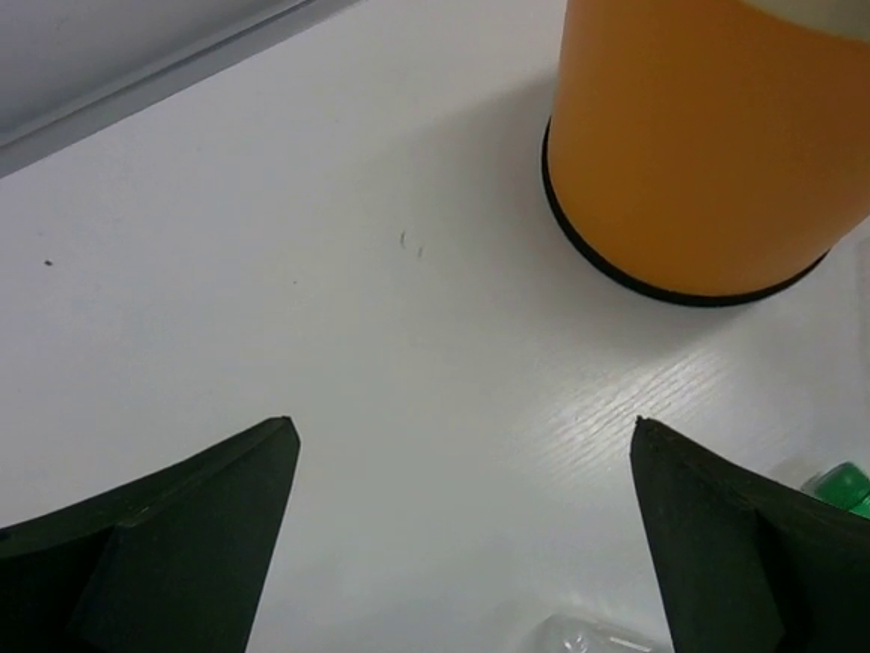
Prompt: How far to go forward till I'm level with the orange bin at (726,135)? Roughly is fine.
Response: 16 cm

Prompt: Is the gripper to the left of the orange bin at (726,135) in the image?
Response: Yes

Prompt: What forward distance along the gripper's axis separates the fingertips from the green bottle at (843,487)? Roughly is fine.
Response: 8 cm

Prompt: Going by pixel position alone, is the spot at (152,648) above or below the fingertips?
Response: Below

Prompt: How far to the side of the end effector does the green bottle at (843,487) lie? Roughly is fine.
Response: Right 22 cm

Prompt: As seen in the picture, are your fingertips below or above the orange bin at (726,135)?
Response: Below

